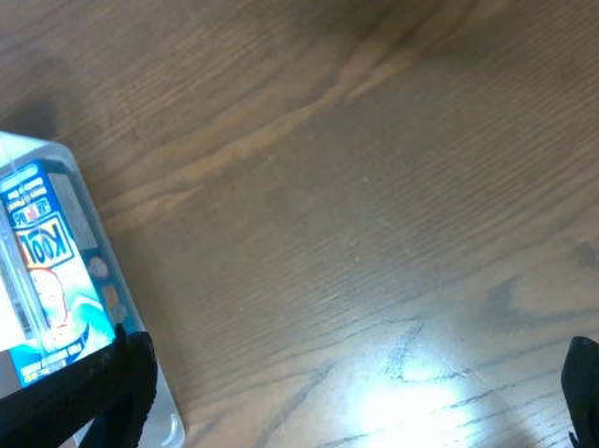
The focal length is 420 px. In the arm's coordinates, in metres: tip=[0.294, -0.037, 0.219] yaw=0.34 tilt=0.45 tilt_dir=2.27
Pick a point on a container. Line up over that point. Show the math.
Container: at (43, 299)
Going straight down, the gripper lands at: (410, 260)
Gap right in the image ≈ -0.300 m
Gap up in the image ≈ -0.037 m
Image right, in the arm's axes = (cos(yaw), sin(yaw)) = (cos(0.34), sin(0.34)) = (0.943, 0.333)
Image up, in the arm's axes = (-sin(yaw), cos(yaw)) = (-0.333, 0.943)
Move = gap right * image right + gap up * image up = -0.300 * (0.943, 0.333) + (-0.037) * (-0.333, 0.943) = (-0.271, -0.135) m
New position = tip + move = (0.294, -0.037) + (-0.271, -0.135) = (0.023, -0.172) m
Distance to move = sqrt((-0.271)^2 + (-0.135)^2) = 0.303 m
Lined up before moving (within 0.02 m)? 0.303 >= 0.02, so no
